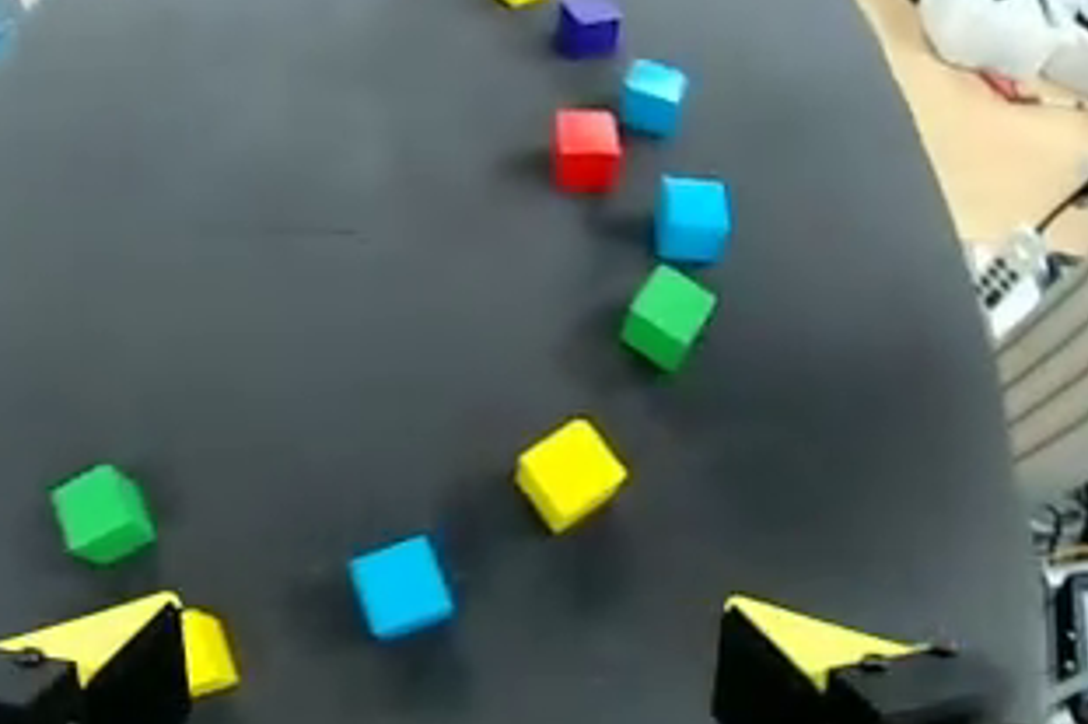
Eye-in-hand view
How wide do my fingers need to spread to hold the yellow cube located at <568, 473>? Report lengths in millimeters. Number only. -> 36
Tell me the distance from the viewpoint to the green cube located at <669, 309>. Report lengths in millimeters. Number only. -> 315
